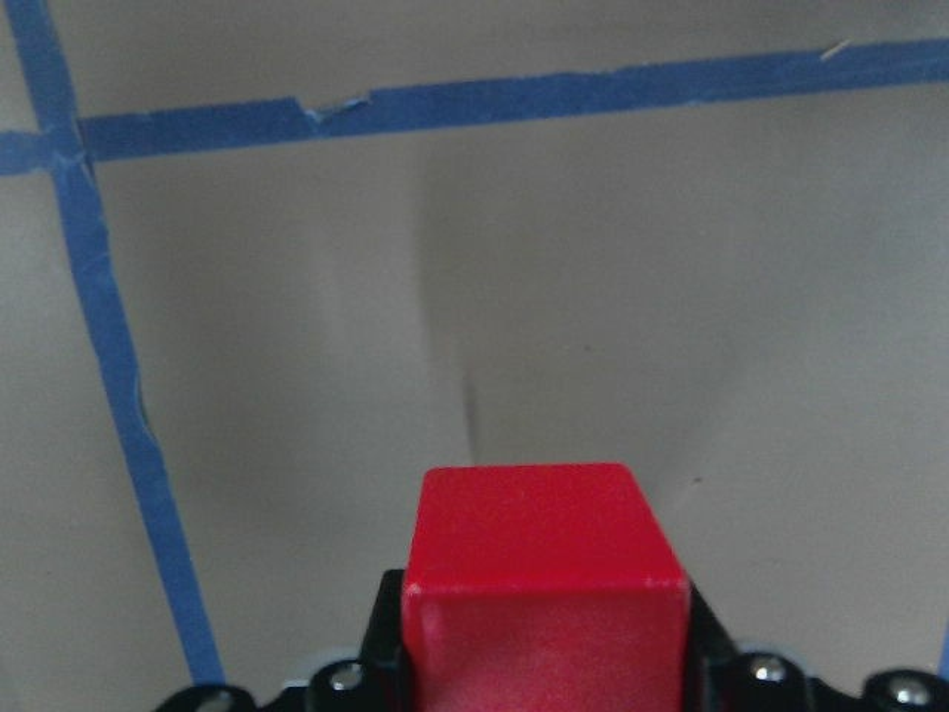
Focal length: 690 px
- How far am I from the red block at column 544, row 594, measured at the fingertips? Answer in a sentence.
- From the end effector fingertips to the red block at column 544, row 594 it is 1.8 inches.
